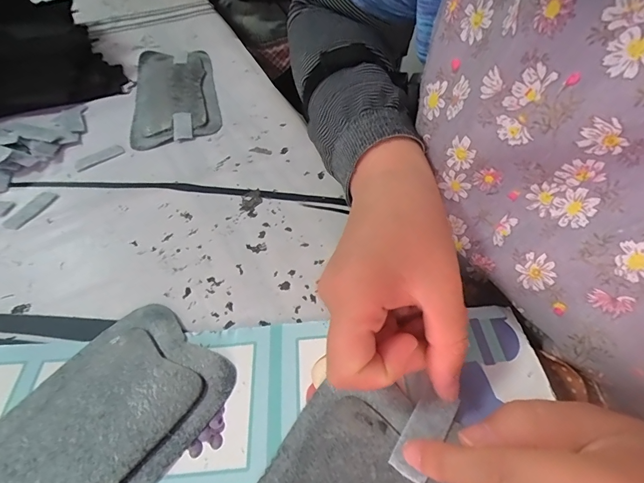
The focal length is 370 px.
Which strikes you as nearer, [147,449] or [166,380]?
[147,449]

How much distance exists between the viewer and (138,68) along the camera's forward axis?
21.45 inches

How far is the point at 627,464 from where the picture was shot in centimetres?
13.3

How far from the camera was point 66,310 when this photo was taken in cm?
26.7

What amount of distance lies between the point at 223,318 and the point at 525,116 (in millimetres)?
211

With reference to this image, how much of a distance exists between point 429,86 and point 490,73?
4.9cm

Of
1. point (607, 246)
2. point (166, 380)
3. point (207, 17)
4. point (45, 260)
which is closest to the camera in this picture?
point (607, 246)

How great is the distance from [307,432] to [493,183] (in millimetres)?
170

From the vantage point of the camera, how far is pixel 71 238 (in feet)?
1.037

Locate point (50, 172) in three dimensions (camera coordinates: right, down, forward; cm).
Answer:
(-27.7, -7.1, 38.1)

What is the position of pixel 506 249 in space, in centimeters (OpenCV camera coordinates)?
(11.0, 0.5, 22.2)

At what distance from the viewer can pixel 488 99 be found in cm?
19.0

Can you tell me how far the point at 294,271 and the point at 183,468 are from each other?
134 millimetres

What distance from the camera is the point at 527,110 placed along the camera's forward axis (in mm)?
180

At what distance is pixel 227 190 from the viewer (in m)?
0.341

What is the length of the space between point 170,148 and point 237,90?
0.452ft

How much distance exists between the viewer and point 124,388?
0.217 m

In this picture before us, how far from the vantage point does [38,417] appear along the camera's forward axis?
0.689 ft

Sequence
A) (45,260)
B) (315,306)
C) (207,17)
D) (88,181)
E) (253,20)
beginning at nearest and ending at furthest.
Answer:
(315,306) → (45,260) → (88,181) → (207,17) → (253,20)

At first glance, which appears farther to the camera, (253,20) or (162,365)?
(253,20)

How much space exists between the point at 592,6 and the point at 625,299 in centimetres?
13.2

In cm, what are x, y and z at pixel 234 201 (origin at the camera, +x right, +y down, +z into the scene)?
(-7.8, -3.6, 33.3)

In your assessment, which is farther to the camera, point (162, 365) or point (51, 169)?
point (51, 169)
